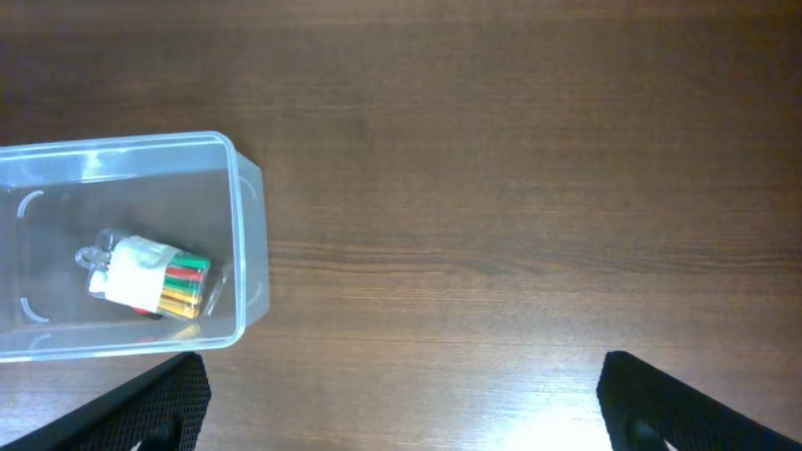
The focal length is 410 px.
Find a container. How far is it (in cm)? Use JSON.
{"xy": [163, 187], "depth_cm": 45.2}
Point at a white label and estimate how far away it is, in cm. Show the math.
Position in the image: (143, 256)
Opposite edges: (130, 305), (149, 240)
Apparent size = sqrt((149 - 130)^2 + (305 - 240)^2) = 68 px
Real size ≈ 6.6 cm
Distance = focal length * real size / apparent size = 410 * 6.6 / 68 = 39.8 cm
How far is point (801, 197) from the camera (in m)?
0.424
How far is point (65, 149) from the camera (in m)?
0.361
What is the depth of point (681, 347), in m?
0.421
